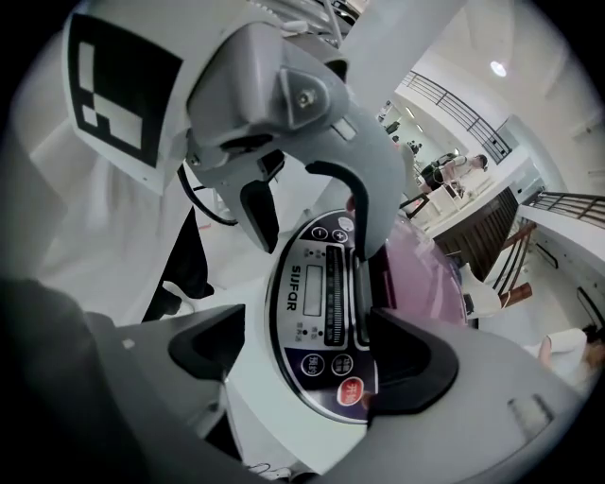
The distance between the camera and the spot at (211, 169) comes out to 0.091 m.
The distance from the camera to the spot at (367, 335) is 0.088 m.
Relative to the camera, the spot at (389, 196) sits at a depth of 0.082 m.
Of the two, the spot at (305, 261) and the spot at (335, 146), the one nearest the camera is the spot at (335, 146).
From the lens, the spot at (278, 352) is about 0.080 m away.
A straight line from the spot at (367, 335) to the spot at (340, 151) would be 0.123 m long.
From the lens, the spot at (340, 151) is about 0.068 m away.
